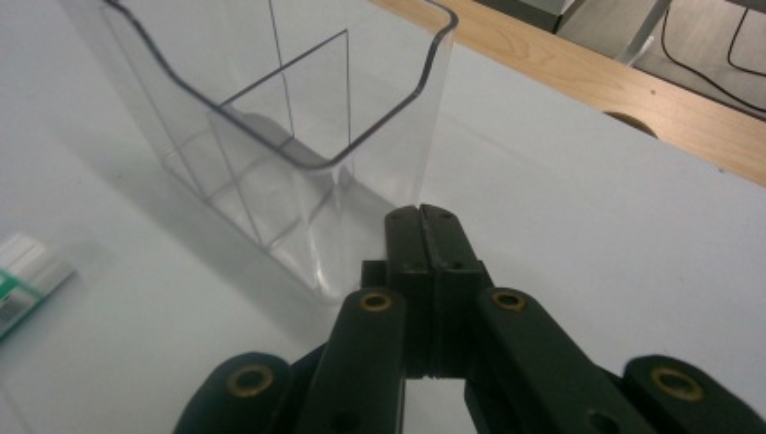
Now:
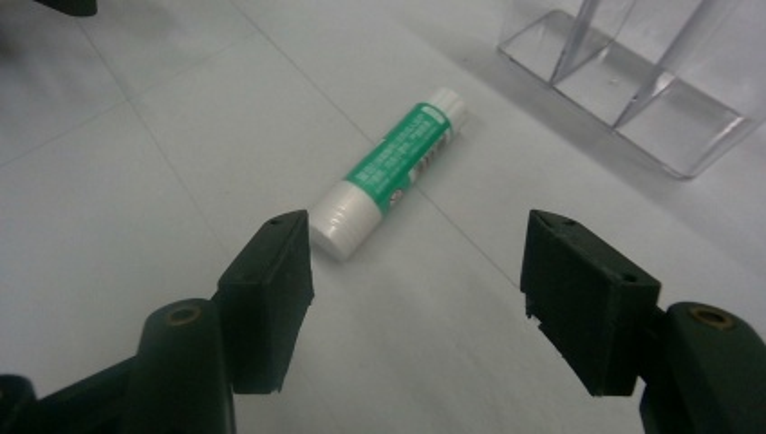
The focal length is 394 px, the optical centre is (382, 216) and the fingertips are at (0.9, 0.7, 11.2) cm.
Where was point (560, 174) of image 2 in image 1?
[192, 317]
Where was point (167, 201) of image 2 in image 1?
out of view
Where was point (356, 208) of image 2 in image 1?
out of view
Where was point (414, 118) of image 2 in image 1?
out of view
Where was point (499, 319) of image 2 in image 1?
out of view
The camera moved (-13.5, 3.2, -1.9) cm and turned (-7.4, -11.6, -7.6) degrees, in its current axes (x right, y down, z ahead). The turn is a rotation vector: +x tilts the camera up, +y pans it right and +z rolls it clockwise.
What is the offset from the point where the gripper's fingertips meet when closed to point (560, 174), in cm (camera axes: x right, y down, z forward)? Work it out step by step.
Same point in image 1: (192, 317)
Lens distortion: small
Without the rotation = (192, 317) rotated by (7.4, 11.6, 7.6) degrees = (278, 240)
Disparity in x = 278 - 560 = -282 px
Pixels from centre = 278 - 382 = -104 px
Depth = (focal length · move right - pixels from centre · move ahead) / disparity = (394 · (-13.5) - (-104) · (-1.9)) / (-282) = (-5319 - 197.6) / (-282) = -5516.6 / (-282) = 19.6 cm
Right of the camera = (x - centre x) · depth / focal length = (560 - 382) · 19.6 / 394 = 8.9 cm
Down from the camera = (y - centre y) · depth / focal length = (174 - 216) · 19.6 / 394 = -2.1 cm
From the fingertips = (right, down, depth) - fingertips = (8.9, -2.1, 19.6) - (0.9, 0.7, 11.2) = (8.0, -2.8, 8.4) cm
Between the fingers? no
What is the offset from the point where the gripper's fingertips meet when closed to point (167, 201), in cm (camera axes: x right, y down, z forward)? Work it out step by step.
Same point in image 1: out of view, so can't triangulate
Estimated depth ≈ 20.0 cm
Right of the camera = (x - centre x) · depth / focal length = (167 - 382) · 20.0 / 394 = -10.9 cm
Down from the camera = (y - centre y) · depth / focal length = (201 - 216) · 20.0 / 394 = -0.8 cm
From the fingertips = (right, down, depth) - fingertips = (-10.9, -0.8, 20.0) - (0.9, 0.7, 11.2) = (-11.8, -1.5, 8.8) cm
Between the fingers? no
